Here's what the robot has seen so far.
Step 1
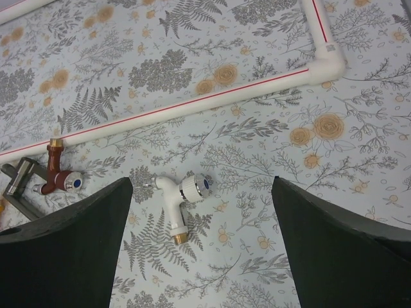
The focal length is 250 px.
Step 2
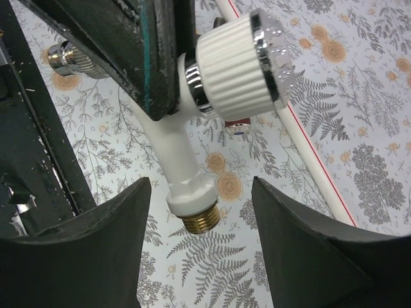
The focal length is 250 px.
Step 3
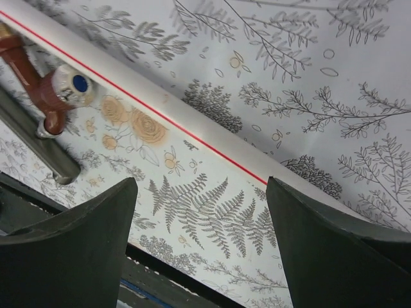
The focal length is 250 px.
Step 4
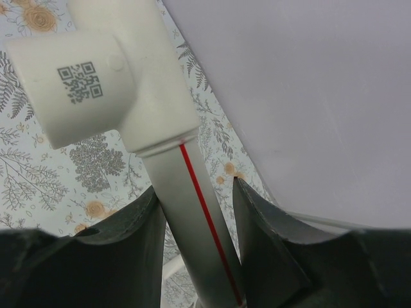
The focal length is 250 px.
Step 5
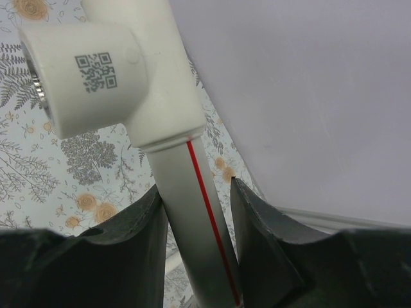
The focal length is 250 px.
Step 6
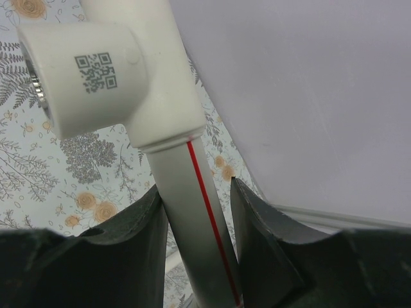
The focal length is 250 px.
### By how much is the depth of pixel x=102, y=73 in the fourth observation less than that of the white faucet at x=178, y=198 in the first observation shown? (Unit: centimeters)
29.3 centimeters

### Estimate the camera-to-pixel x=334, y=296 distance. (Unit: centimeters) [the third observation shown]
7.7 centimeters

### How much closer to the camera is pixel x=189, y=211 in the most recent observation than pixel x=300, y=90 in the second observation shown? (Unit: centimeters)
31.7 centimeters

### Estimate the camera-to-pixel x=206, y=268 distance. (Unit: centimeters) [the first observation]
36.3 centimeters

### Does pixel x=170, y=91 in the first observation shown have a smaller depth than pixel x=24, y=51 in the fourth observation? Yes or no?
no

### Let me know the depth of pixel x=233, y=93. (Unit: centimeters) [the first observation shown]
39.1 centimeters

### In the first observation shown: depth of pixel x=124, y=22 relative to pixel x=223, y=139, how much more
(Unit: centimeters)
12.0 centimeters

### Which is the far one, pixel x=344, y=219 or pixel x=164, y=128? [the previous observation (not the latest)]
pixel x=344, y=219

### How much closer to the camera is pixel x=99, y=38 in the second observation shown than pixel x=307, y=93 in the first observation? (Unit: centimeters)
28.1 centimeters

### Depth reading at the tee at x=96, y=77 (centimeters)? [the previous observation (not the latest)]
7.6 centimeters

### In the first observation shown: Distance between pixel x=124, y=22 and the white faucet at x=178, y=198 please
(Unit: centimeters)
39.1 centimeters

